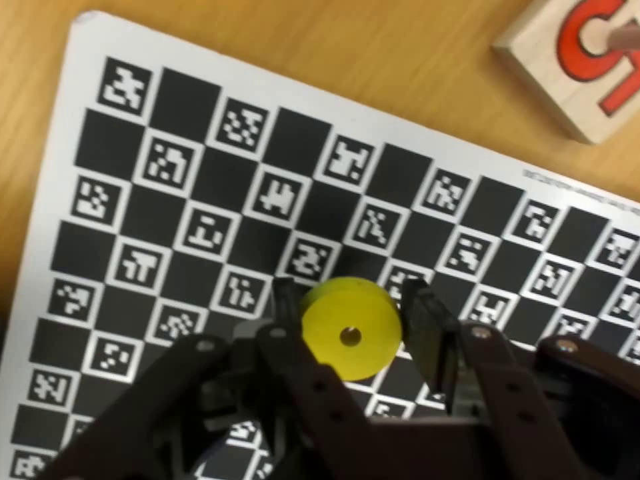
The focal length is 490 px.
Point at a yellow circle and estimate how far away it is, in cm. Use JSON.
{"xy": [350, 317], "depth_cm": 15.9}
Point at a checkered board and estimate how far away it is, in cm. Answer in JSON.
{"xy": [229, 179], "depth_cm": 17.2}
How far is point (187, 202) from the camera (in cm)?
17.3
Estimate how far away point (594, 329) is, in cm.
21.0
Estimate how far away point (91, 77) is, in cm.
15.6
